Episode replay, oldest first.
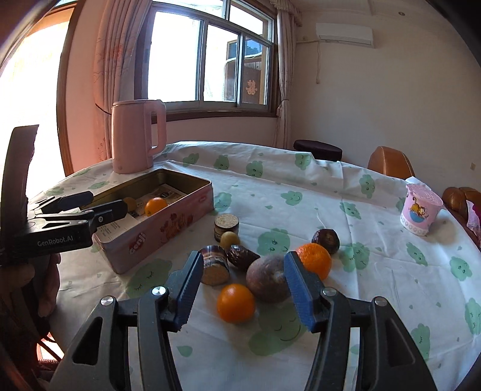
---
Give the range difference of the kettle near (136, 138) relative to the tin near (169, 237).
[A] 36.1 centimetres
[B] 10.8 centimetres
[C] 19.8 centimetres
C
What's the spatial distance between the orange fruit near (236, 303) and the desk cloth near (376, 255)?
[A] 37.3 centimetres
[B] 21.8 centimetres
B
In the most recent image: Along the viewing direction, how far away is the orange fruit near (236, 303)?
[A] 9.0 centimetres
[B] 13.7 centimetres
B
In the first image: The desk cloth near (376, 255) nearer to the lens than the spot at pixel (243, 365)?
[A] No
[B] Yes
A
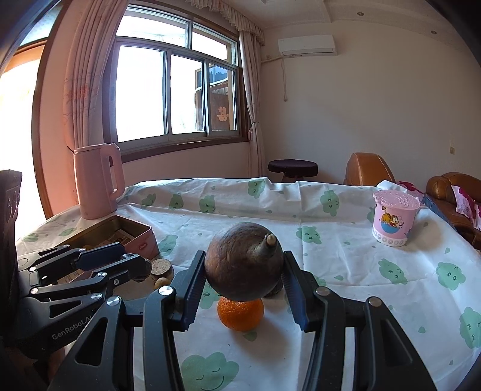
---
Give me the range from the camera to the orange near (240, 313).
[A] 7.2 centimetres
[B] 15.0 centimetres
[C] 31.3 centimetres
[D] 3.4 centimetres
B
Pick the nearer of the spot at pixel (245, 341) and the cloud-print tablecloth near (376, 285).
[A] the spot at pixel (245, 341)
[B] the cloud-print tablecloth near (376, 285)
A
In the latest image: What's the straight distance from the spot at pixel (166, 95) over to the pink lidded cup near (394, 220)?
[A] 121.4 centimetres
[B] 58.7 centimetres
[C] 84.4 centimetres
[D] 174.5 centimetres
D
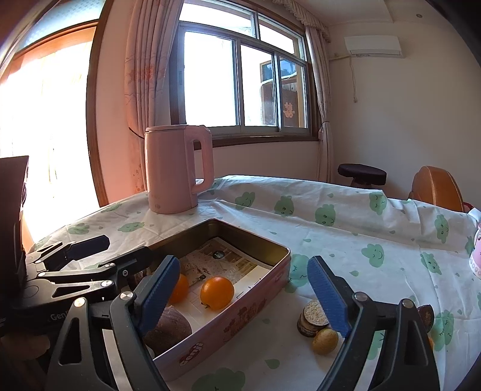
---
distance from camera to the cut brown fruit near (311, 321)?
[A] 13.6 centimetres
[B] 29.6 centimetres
A
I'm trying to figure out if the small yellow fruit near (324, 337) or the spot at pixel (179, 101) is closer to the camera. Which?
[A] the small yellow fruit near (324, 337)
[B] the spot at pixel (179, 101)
A
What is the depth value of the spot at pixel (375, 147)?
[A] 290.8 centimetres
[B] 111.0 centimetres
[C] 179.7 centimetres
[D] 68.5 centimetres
C
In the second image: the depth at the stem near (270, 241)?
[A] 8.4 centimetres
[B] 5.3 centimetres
A
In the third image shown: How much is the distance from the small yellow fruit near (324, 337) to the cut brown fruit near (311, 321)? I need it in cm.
2.2 centimetres
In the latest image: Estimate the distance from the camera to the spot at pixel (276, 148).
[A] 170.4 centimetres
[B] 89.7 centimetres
A
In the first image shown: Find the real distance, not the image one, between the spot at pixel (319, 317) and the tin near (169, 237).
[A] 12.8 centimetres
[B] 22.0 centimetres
B
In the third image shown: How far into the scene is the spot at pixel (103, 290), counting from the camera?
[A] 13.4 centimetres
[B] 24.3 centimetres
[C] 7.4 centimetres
C
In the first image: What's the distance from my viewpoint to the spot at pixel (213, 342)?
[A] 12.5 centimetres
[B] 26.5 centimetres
A
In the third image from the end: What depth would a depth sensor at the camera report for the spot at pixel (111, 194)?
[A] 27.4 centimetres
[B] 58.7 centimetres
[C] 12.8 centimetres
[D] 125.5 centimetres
A
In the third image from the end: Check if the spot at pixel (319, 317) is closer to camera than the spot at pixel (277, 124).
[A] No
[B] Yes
B
